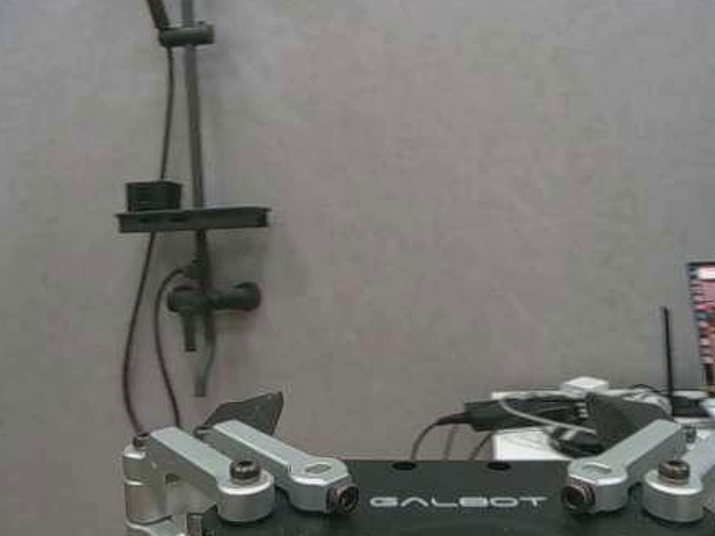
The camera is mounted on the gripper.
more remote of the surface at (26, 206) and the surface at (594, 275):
The surface at (26, 206)
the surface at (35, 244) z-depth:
1.45 metres
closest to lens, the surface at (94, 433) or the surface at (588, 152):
The surface at (588, 152)
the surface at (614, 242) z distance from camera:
1.22 metres
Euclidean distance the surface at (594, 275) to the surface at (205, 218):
0.76 metres
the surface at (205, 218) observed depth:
1.24 metres
